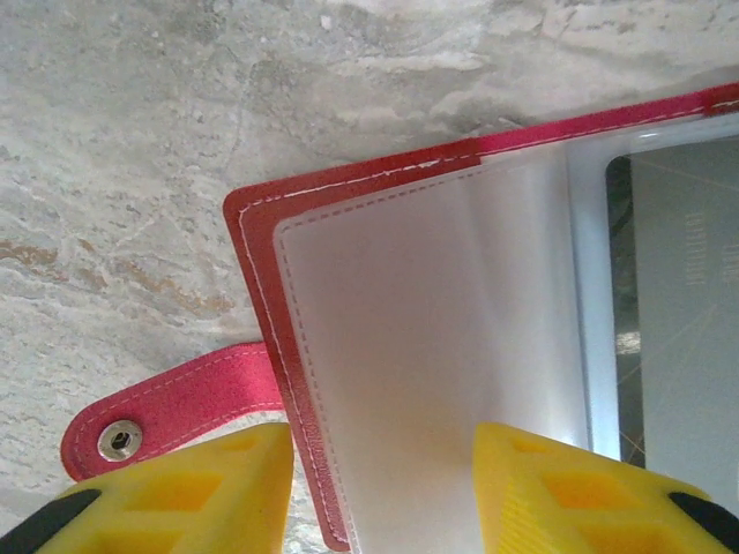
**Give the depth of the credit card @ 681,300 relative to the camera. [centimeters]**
9.0 cm

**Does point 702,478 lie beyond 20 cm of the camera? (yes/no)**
No

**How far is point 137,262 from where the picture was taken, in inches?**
4.9 in

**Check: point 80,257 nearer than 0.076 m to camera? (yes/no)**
No

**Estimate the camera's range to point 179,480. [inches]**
2.8 in

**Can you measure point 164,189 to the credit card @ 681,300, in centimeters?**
12.2 cm

